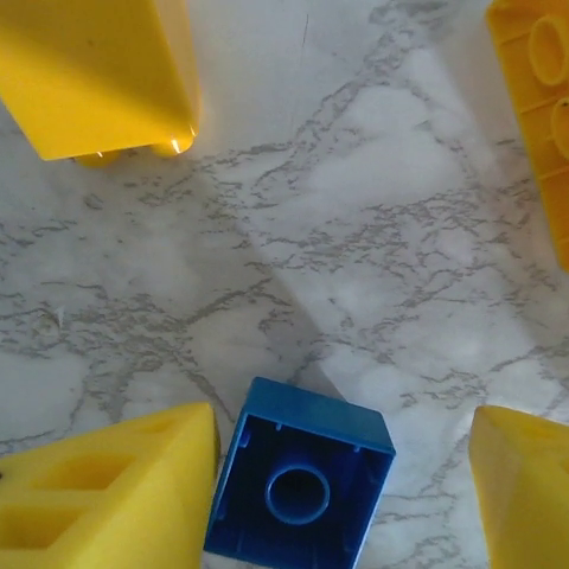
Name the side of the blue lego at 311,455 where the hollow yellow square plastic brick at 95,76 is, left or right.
Left
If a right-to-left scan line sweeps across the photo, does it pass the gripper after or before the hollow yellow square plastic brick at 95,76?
Before
